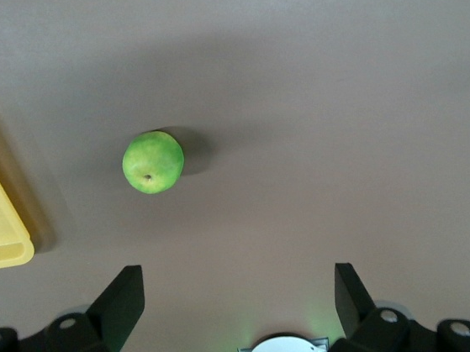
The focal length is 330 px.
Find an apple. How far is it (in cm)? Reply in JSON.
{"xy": [153, 159], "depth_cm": 41.0}
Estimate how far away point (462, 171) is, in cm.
50.2
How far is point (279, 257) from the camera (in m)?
0.56
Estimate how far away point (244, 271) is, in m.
0.57
